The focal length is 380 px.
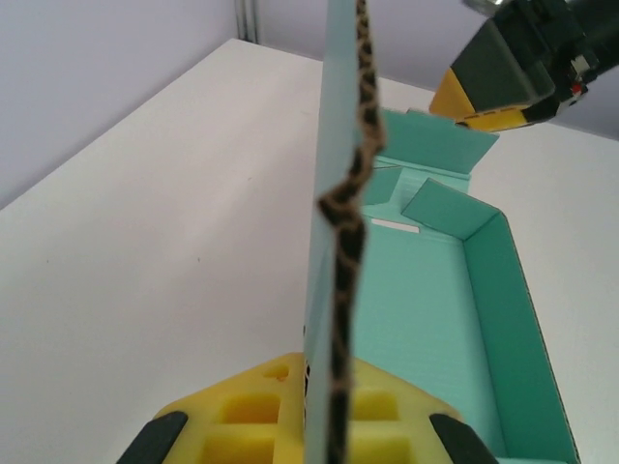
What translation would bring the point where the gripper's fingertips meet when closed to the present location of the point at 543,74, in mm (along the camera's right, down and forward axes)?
(145, -132, 139)

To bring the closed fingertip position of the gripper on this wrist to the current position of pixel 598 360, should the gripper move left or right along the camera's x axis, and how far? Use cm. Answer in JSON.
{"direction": "right", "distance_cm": 26.4}

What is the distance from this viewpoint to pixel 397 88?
0.62 meters

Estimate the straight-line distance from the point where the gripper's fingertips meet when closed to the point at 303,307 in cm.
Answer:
27.8

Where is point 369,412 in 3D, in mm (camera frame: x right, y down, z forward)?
(12, 35, 73)

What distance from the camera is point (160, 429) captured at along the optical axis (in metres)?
0.06

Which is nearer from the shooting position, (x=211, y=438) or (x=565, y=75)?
(x=211, y=438)

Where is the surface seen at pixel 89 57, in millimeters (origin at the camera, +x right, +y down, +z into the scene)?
(-272, -220, 472)

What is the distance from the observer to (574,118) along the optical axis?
60.5 cm

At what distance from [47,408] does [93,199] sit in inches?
9.37

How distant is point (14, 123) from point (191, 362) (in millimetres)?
338

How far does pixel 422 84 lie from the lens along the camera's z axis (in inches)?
25.75

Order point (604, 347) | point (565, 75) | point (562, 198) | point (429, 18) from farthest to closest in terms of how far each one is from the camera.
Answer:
point (429, 18), point (562, 198), point (604, 347), point (565, 75)

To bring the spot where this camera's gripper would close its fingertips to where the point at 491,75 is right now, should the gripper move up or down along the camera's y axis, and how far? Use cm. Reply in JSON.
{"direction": "up", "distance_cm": 13.8}

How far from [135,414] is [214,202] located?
0.781ft

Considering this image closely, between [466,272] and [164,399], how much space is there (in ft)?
1.01

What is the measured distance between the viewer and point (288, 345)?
1.129ft

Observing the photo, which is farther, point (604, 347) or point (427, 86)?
point (427, 86)

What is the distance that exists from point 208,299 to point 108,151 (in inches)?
11.01

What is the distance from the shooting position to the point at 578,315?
1.213 ft

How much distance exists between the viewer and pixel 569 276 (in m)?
0.40

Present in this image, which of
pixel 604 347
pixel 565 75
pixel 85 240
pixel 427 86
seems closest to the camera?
pixel 565 75

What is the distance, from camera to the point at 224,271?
1.290 ft

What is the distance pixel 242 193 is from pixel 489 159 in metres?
0.34

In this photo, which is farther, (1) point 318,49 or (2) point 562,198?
(1) point 318,49

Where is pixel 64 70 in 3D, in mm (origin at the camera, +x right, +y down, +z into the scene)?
(-289, -194, 449)

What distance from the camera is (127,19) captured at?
1.646 ft
